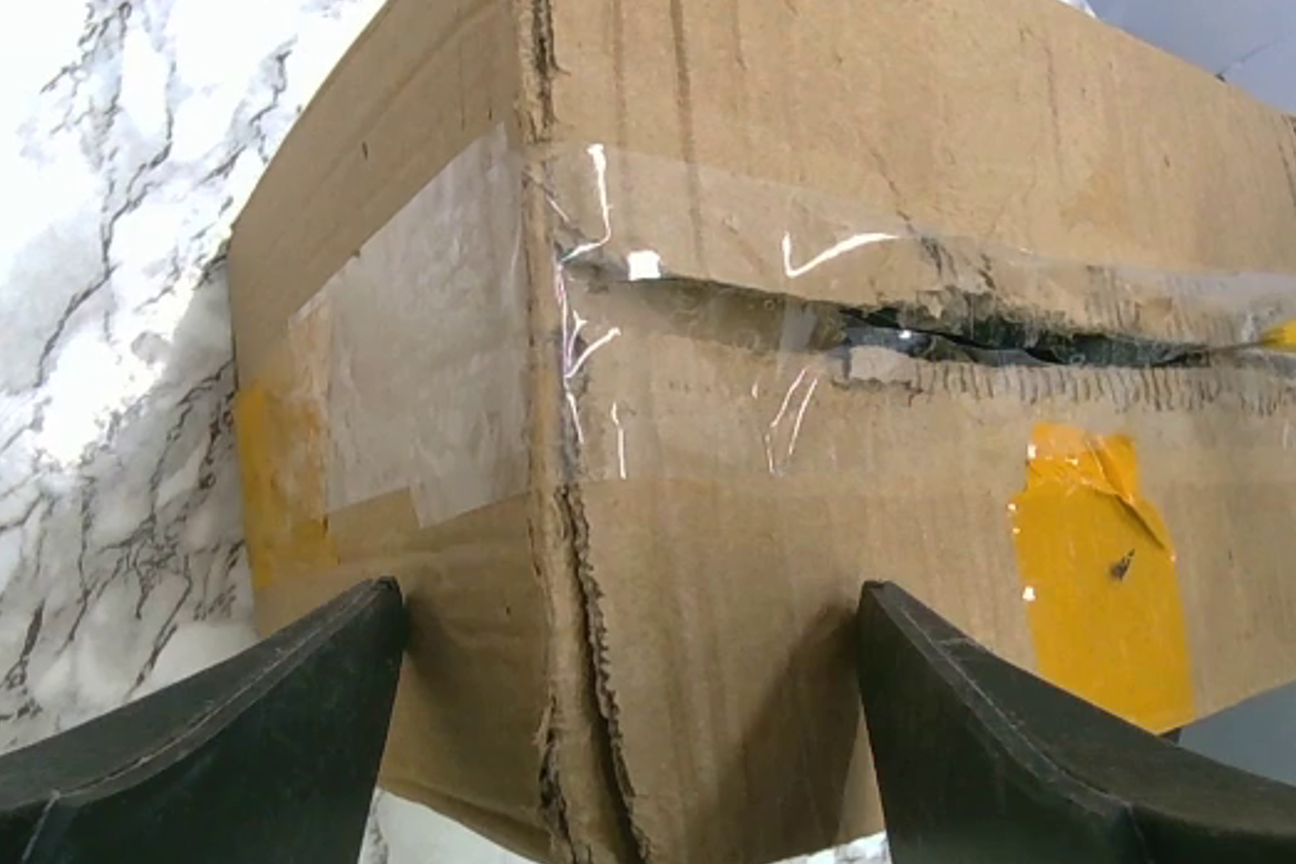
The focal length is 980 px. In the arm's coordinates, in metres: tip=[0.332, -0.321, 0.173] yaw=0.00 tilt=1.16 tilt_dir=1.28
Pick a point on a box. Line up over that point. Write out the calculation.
Box: at (726, 259)
Where the gripper would land: (623, 603)
Offset right in the image ≈ 0.001 m
Offset up in the image ≈ 0.047 m
Image right, in the arm's axes = (cos(yaw), sin(yaw)) = (cos(0.00), sin(0.00)) = (1.000, 0.000)
Image up, in the arm's axes = (-sin(yaw), cos(yaw)) = (0.000, 1.000)
Move = offset right × image right + offset up × image up = 0.001 × (1.000, 0.000) + 0.047 × (0.000, 1.000) = (0.001, 0.047) m
Goal = tip + move = (0.332, -0.321) + (0.001, 0.047) = (0.333, -0.274) m
Length of the move = √(0.001² + 0.047²) = 0.047 m
Lined up to begin with (within 0.02 m)? 0.047 ≥ 0.02, so no
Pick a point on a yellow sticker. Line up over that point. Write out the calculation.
Yellow sticker: at (1096, 557)
Where the gripper would land: (623, 603)
Offset right in the image ≈ 0.094 m
Offset up in the image ≈ 0.011 m
Image right, in the arm's axes = (cos(yaw), sin(yaw)) = (cos(0.00), sin(0.00)) = (1.000, 0.000)
Image up, in the arm's axes = (-sin(yaw), cos(yaw)) = (0.000, 1.000)
Move = offset right × image right + offset up × image up = 0.094 × (1.000, 0.000) + 0.011 × (0.000, 1.000) = (0.094, 0.011) m
Goal = tip + move = (0.332, -0.321) + (0.094, 0.011) = (0.426, -0.310) m
Length of the move = √(0.094² + 0.011²) = 0.095 m
Lined up to begin with (within 0.02 m)? 0.095 ≥ 0.02, so no
